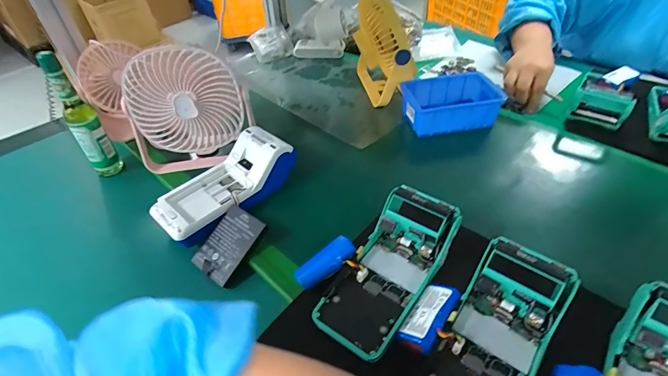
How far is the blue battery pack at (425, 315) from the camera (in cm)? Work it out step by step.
Opposite edges: (449, 286), (412, 348)
Physical size ~ 6.5 cm
Apparent size = sqrt((449 - 412)**2 + (348 - 286)**2) = 72 px
Focal length ~ 370 px
Distance from the camera = focal length * physical size / apparent size = 370 * 6.5 / 72 = 33.4 cm
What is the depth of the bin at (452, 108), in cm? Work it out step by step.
Opposite edges: (402, 111), (507, 96)
Physical size ~ 17.3 cm
Apparent size = sqrt((507 - 402)**2 + (111 - 96)**2) = 106 px
Distance from the camera = focal length * physical size / apparent size = 370 * 17.3 / 106 = 60.4 cm
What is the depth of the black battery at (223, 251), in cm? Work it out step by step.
Opposite edges: (249, 213), (206, 275)
Physical size ~ 9.0 cm
Apparent size = sqrt((249 - 206)**2 + (275 - 213)**2) = 75 px
Distance from the camera = focal length * physical size / apparent size = 370 * 9.0 / 75 = 44.4 cm
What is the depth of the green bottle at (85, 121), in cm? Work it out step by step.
Opposite edges: (43, 51), (112, 175)
Physical size ~ 20.3 cm
Apparent size = sqrt((112 - 43)**2 + (175 - 51)**2) = 142 px
Distance from the camera = focal length * physical size / apparent size = 370 * 20.3 / 142 = 52.9 cm
